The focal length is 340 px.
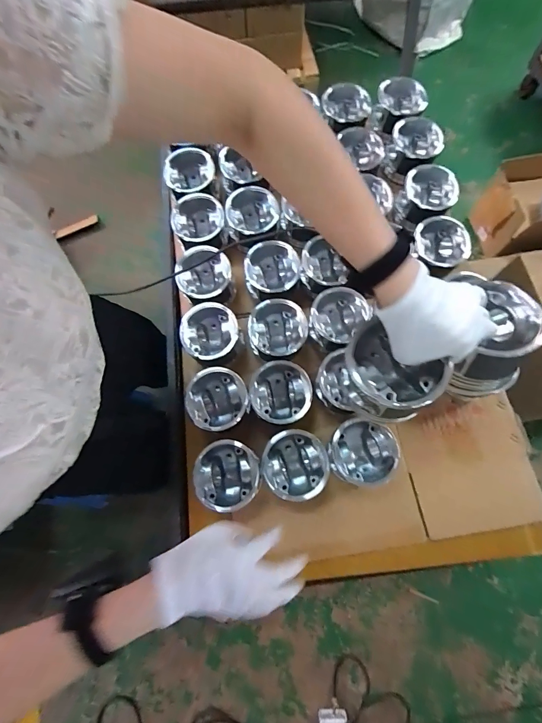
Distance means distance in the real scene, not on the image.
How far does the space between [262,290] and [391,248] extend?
0.379 m

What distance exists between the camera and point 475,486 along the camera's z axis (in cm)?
63.2

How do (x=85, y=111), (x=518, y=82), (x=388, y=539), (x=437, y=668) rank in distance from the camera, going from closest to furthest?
(x=85, y=111) → (x=388, y=539) → (x=437, y=668) → (x=518, y=82)

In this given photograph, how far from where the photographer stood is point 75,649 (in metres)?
0.331

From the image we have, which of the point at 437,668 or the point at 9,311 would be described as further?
the point at 437,668

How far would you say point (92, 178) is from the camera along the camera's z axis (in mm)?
1315

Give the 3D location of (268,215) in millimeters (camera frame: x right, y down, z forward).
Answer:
(-5, -319, 737)

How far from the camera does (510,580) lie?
1266 mm

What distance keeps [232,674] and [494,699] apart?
2.960 feet

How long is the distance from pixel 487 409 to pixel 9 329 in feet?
2.540

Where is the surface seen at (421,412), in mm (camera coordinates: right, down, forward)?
(308, 103, 690)

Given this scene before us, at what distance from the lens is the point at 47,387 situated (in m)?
0.287

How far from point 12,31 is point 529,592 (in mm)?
1827

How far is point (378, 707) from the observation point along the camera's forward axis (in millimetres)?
1120

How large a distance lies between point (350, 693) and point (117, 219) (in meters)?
1.982

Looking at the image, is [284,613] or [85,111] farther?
[284,613]

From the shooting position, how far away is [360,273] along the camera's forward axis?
0.334 meters

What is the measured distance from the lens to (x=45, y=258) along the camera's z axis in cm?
25.9

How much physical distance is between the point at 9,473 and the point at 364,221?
360 mm

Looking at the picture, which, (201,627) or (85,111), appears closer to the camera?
(85,111)

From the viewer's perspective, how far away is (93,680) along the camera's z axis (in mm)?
1184

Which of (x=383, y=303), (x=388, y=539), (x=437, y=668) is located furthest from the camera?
(x=437, y=668)

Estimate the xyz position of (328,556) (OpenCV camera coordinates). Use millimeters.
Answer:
(105, 353, 613)
